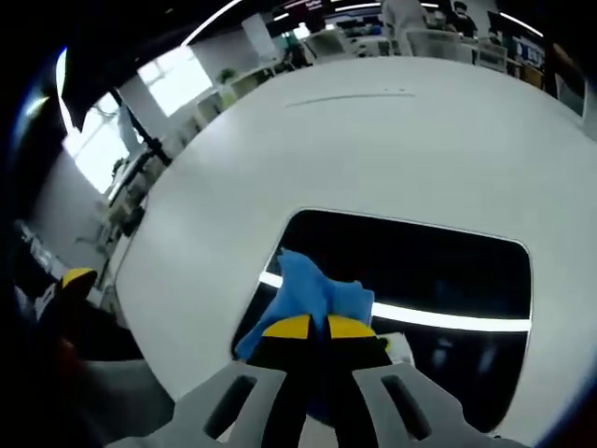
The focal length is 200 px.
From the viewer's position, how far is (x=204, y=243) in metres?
0.227

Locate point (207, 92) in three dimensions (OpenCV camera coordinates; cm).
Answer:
(-240.5, -323.1, 340.2)

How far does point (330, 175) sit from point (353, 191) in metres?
0.038

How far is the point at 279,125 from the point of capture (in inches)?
13.93

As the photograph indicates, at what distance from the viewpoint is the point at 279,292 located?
12.4 centimetres

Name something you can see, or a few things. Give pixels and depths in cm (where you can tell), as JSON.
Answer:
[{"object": "white round table", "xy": [373, 140], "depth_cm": 23.0}, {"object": "blue cleaning cloth", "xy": [312, 294], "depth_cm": 11.3}, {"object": "rectangular mirror", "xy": [438, 261]}]

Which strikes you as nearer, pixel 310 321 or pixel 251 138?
pixel 310 321

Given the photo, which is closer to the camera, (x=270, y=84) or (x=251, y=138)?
(x=251, y=138)

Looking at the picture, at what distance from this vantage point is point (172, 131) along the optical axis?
324.0 centimetres

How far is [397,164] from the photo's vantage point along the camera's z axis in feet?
0.633

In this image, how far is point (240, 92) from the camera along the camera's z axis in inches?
114.38

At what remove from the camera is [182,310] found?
181mm

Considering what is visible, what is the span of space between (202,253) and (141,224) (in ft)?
1.122

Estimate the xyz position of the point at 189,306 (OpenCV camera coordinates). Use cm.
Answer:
(-13.4, 8.8, 18.0)

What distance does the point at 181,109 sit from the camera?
3179 millimetres

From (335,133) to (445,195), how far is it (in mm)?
184

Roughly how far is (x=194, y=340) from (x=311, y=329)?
0.486 ft

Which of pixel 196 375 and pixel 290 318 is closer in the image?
pixel 290 318
